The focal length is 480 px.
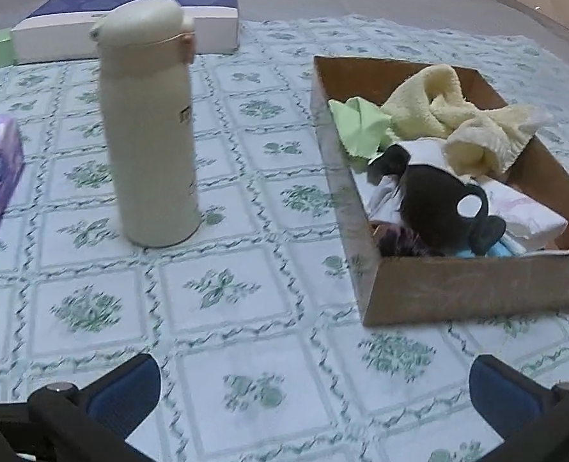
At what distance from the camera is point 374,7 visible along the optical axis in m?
0.960

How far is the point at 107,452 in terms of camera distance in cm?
7.0

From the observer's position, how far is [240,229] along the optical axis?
1.262 feet

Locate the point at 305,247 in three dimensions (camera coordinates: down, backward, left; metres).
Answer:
(0.013, -0.374, -0.016)

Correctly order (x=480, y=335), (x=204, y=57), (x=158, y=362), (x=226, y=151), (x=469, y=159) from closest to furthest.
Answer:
(x=158, y=362) → (x=480, y=335) → (x=469, y=159) → (x=226, y=151) → (x=204, y=57)

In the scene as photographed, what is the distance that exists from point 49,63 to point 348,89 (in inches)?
17.54

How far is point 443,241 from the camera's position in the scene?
33.0 centimetres

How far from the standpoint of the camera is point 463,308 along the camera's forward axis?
12.52 inches

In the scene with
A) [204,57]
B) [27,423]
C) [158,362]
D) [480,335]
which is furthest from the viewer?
[204,57]

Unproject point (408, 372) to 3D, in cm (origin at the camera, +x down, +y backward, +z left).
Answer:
(9.0, -28.8, -7.9)

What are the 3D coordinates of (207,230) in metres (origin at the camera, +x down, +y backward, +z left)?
(-0.001, -0.383, 0.062)

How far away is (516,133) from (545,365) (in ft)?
0.801

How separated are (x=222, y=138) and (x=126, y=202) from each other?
17.2 centimetres

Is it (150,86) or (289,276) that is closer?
(150,86)

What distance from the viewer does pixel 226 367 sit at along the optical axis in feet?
0.935

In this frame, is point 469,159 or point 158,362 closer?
point 158,362

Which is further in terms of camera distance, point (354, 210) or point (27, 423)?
point (354, 210)

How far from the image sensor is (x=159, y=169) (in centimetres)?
32.5

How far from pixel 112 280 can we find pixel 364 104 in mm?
284

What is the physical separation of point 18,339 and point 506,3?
5.381 feet

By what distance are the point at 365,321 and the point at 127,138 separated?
0.203 metres

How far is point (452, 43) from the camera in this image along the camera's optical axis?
84.4 cm

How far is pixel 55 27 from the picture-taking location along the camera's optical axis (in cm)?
59.9
